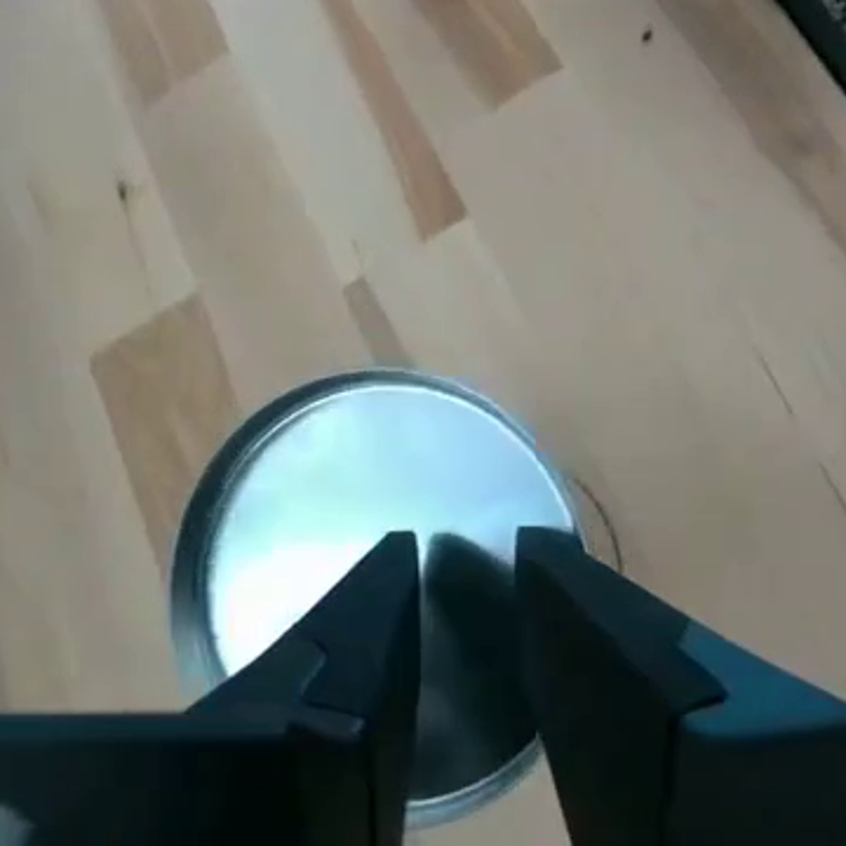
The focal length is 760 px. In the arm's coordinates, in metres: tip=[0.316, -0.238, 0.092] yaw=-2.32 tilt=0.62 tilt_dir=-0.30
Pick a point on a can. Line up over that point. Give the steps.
Can: at (327, 506)
Where the gripper would land: (463, 563)
Gap right in the picture ~ -0.021 m
Gap up in the picture ~ 0.009 m
Picture right, in the arm's axes = (cos(yaw), sin(yaw)) = (cos(-2.32), sin(-2.32)) = (-0.681, -0.732)
Picture up, in the arm's axes = (-sin(yaw), cos(yaw)) = (0.732, -0.681)
Move = gap right * picture right + gap up * picture up = -0.021 * (-0.681, -0.732) + 0.009 * (0.732, -0.681) = (0.021, 0.009) m
New position = tip + move = (0.316, -0.238) + (0.021, 0.009) = (0.337, -0.229) m
Length of the move = sqrt(0.021**2 + 0.009**2) = 0.023 m
Lined up to begin with (within 0.02 m)? 0.023 >= 0.02, so no
